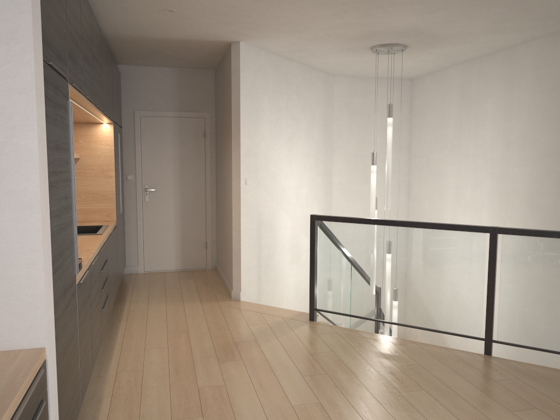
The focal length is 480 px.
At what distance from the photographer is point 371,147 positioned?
710 cm

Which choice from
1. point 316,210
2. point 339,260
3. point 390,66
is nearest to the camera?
point 339,260

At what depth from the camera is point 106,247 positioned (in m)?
4.14

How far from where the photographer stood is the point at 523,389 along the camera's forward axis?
319cm

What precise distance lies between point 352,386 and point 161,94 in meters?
4.56

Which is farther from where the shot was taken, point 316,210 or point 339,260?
point 316,210

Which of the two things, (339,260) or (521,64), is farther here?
(521,64)

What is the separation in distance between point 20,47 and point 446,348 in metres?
3.55

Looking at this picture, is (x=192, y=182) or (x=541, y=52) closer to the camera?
(x=541, y=52)

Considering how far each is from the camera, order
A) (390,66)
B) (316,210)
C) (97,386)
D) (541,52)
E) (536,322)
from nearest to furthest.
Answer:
(97,386) → (536,322) → (541,52) → (390,66) → (316,210)

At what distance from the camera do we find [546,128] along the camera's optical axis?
15.4ft

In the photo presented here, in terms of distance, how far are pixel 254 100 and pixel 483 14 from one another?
2339 millimetres

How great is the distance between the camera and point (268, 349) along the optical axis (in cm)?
385

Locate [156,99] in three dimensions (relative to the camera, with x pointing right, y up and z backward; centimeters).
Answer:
(-161, 144, -631)

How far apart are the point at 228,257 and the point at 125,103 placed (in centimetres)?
247

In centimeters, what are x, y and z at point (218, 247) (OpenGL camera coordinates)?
(-82, -50, -648)

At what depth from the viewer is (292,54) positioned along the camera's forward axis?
18.1 feet

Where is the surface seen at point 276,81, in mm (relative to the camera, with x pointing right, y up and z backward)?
(-35, 1474, -5574)

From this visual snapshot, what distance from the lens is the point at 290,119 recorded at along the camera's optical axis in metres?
5.87

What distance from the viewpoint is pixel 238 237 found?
515 cm

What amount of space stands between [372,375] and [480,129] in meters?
3.51

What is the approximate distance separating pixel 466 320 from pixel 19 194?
330cm

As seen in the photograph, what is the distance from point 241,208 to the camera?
5.12 metres
